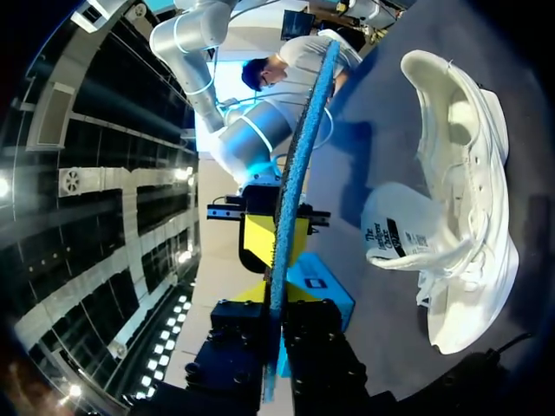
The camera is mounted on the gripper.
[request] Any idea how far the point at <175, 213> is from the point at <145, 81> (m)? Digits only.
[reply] 4.766
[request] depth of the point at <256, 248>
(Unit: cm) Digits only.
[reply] 12.1
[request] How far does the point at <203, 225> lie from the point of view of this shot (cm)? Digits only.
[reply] 253.3
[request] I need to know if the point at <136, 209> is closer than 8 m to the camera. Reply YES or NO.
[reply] YES
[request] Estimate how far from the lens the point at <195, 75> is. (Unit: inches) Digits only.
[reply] 14.3
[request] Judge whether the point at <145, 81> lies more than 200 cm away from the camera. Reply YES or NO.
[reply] YES
